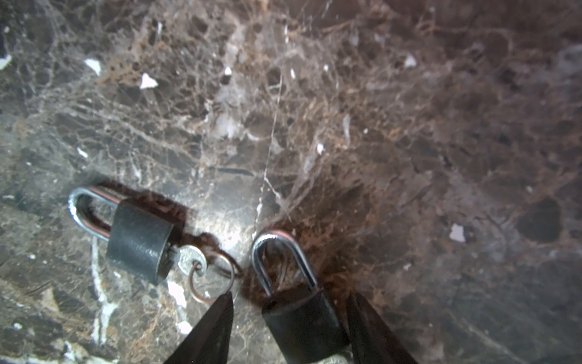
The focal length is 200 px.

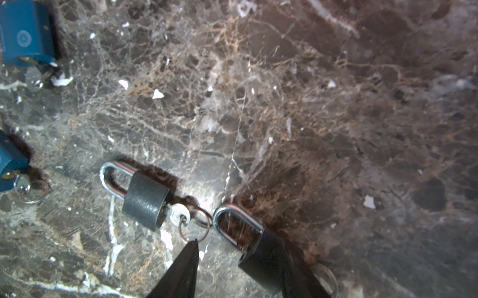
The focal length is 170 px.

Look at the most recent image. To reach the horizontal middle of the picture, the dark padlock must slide right.
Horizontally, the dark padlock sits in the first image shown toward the left.
